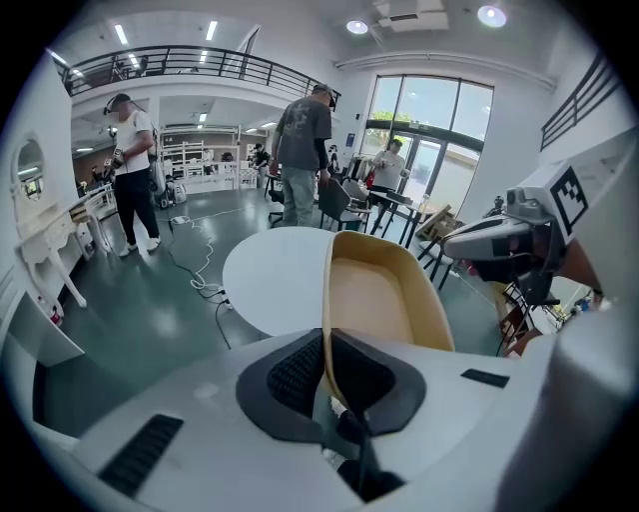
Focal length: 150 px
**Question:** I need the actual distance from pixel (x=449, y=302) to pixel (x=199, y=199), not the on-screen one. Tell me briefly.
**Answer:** 4.73m or so.

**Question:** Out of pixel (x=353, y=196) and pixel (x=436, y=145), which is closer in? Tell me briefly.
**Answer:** Pixel (x=353, y=196) is nearer the lens.

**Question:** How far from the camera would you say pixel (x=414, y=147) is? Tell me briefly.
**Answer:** Its depth is about 3.38m.

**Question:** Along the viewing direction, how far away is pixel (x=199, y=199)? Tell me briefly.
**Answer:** The camera is 2.66m from pixel (x=199, y=199).

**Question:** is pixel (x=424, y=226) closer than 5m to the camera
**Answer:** yes

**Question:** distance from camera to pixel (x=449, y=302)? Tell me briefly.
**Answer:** Estimated at 1.42m.

